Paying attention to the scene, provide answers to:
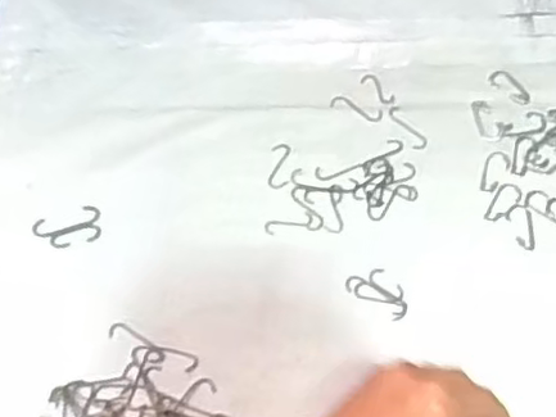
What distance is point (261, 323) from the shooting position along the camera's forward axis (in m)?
0.52

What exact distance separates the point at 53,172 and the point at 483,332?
317 mm

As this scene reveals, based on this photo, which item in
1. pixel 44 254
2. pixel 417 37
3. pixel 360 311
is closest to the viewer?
pixel 360 311

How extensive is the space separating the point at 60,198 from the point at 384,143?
0.23 meters

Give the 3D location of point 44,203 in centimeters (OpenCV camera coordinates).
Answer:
(-15.6, -0.3, 58.4)

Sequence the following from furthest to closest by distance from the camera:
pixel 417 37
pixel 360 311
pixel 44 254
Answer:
1. pixel 417 37
2. pixel 44 254
3. pixel 360 311

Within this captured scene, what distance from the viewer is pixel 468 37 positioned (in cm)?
62.0

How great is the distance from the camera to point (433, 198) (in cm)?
55.1

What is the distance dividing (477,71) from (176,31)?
0.782 feet

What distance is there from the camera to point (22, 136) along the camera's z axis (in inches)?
24.10

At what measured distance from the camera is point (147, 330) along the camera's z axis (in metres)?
0.52

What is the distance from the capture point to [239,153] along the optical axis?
59.0 centimetres

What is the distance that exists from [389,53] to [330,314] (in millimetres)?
224

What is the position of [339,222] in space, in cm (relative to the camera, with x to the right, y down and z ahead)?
(4.2, 1.0, 54.9)

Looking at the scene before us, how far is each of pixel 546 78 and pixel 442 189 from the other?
128 mm

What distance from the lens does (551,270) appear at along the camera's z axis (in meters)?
0.51

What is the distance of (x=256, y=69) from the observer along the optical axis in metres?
0.63

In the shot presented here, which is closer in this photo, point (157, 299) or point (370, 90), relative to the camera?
point (157, 299)

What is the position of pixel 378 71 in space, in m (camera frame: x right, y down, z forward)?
(0.076, -0.105, 0.612)

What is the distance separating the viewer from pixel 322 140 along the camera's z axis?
58.6 centimetres

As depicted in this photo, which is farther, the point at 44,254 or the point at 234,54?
the point at 234,54

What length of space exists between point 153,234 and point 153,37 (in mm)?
180
